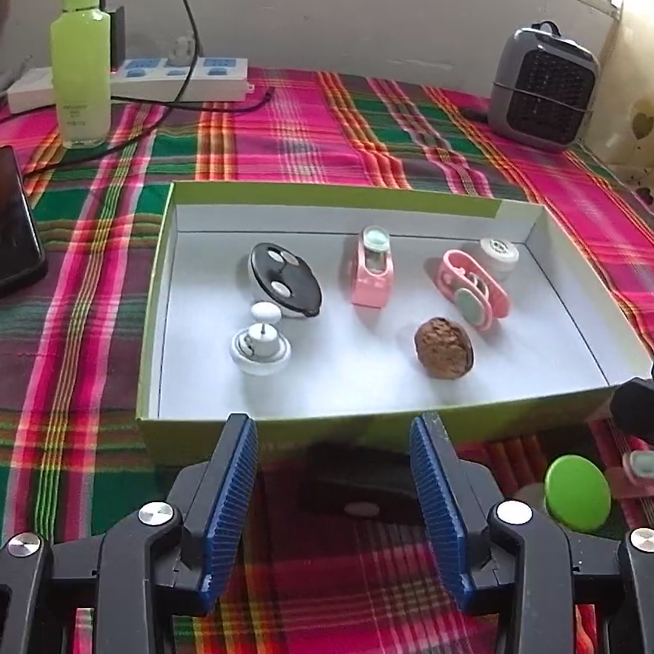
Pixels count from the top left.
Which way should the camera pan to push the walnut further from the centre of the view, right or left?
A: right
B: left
B

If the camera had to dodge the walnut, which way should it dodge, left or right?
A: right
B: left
B

